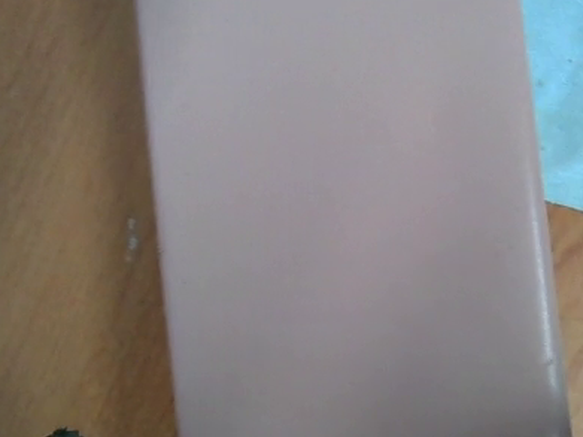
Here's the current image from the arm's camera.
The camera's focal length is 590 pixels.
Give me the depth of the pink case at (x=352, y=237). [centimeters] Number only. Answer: 9.8
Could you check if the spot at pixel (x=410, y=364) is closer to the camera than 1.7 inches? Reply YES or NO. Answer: NO
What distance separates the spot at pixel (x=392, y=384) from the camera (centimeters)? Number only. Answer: 9.5
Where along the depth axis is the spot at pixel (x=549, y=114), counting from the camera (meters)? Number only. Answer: 0.127
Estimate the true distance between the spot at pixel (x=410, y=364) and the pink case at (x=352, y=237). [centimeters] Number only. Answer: 2.3
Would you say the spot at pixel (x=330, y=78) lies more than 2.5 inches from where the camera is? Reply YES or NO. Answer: YES
